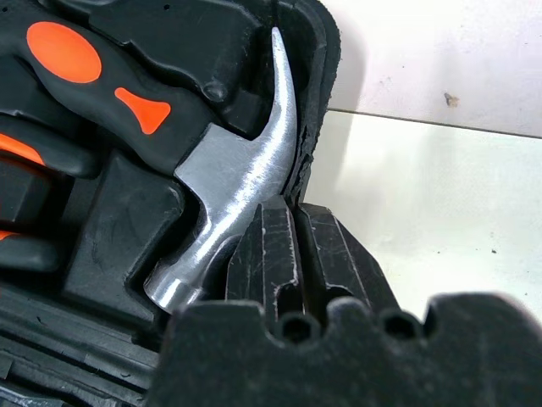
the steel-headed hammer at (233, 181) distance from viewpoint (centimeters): 11.8
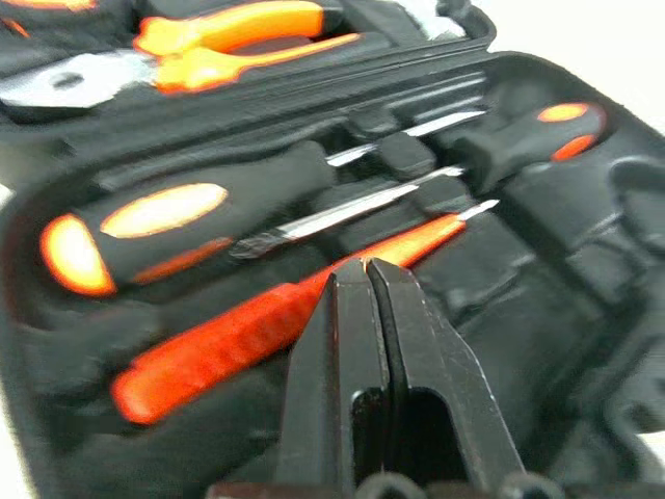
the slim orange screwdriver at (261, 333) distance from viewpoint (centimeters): 9.7
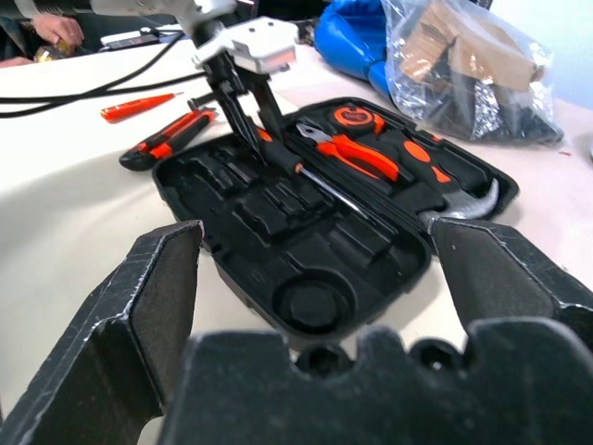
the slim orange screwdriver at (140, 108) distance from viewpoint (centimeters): 47.2
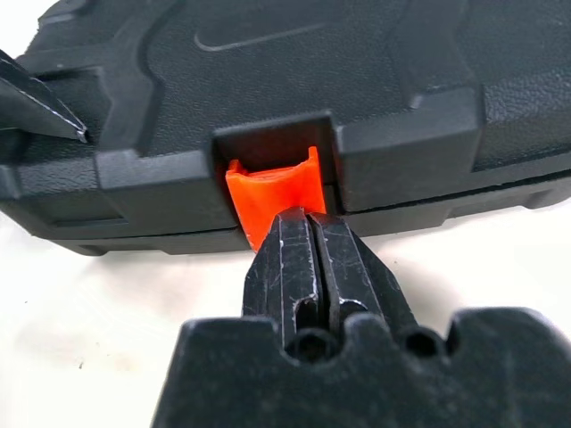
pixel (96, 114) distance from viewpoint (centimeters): 12.1
